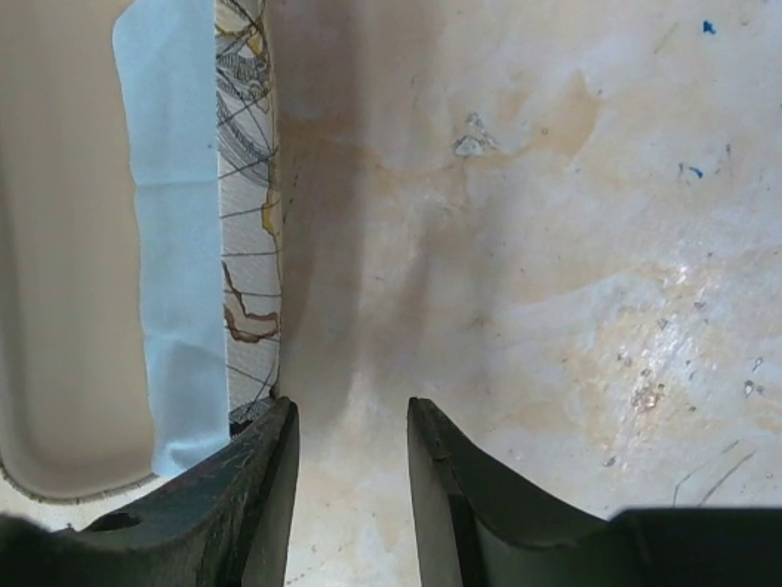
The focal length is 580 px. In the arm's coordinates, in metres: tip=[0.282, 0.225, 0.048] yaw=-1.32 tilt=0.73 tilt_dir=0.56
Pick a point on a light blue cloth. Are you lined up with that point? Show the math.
Light blue cloth: pixel (165, 36)
Where the gripper would land if lowered vertically: (386, 373)
Error right in the image ~ -0.063 m
Error up in the image ~ 0.098 m
Image right, in the arm's axes = (cos(yaw), sin(yaw)) = (cos(-1.32), sin(-1.32)) = (0.248, -0.969)
Image up, in the arm's axes = (-sin(yaw), cos(yaw)) = (0.969, 0.248)
Move = error right * image right + error up * image up = -0.063 * (0.248, -0.969) + 0.098 * (0.969, 0.248) = (0.079, 0.085) m
New position = tip + move = (0.282, 0.225) + (0.079, 0.085) = (0.361, 0.310) m
Distance to move = sqrt(0.079**2 + 0.085**2) = 0.116 m
Lined up (within 0.02 m)? 0.116 >= 0.02, so no
